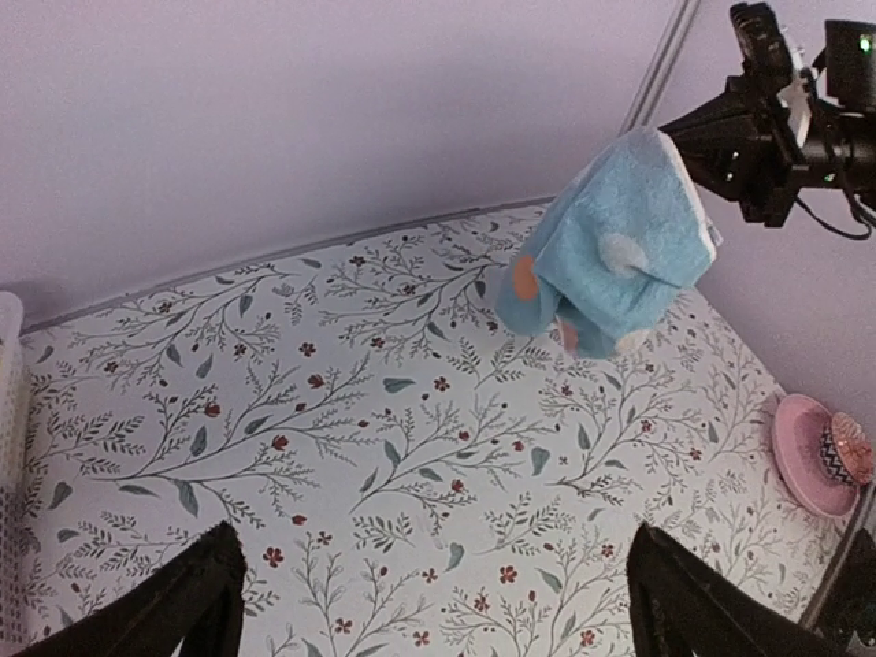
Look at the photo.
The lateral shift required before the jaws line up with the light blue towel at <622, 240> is 11.7 centimeters right.
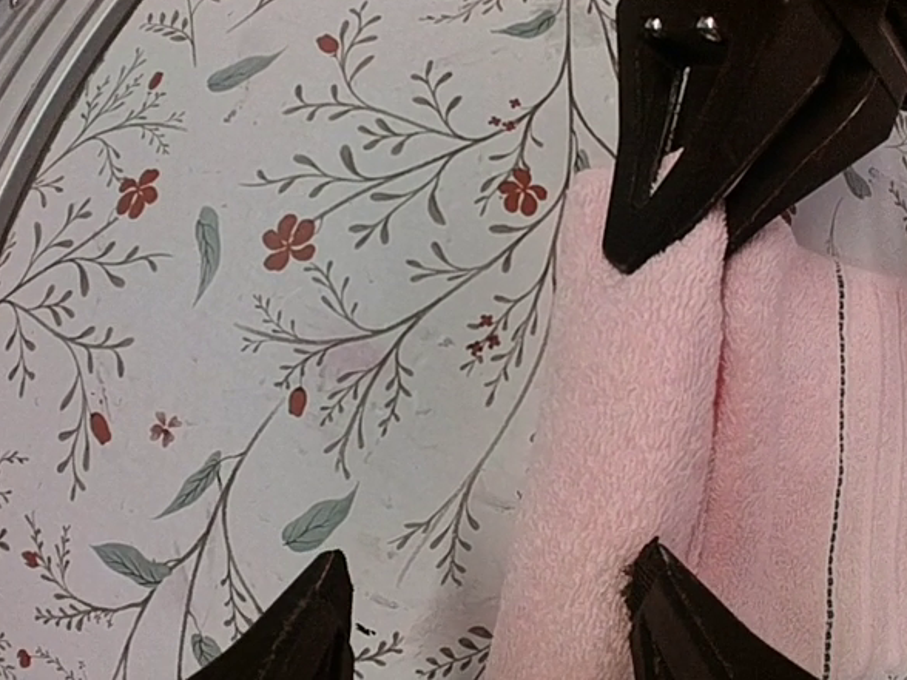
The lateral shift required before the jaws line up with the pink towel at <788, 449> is 8.9 centimeters right.
